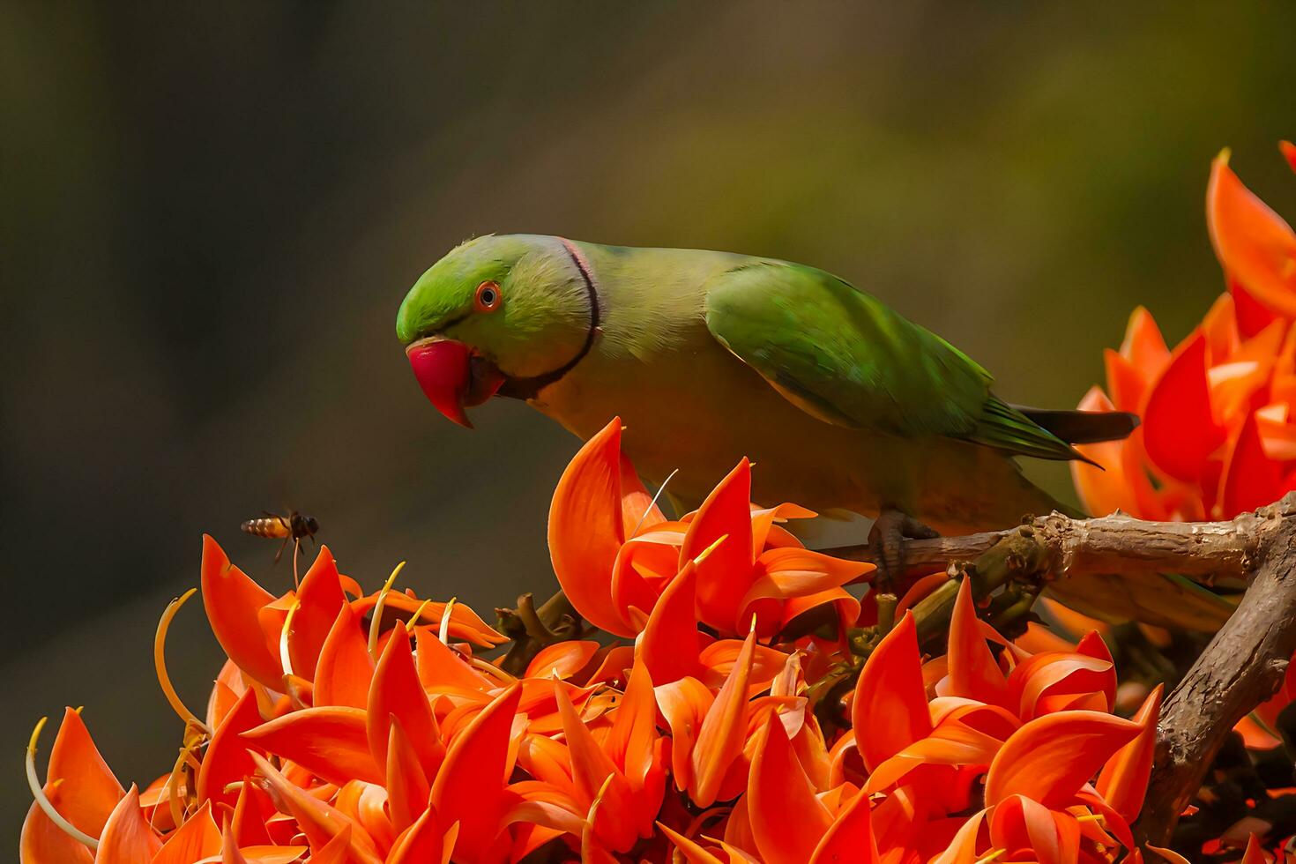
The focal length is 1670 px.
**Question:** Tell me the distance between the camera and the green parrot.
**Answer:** 585 millimeters

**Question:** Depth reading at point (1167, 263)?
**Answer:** 719 millimeters

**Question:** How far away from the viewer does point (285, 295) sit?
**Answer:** 786 millimeters

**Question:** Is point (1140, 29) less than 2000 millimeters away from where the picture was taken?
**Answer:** yes

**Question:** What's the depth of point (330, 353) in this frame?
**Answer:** 794 millimeters

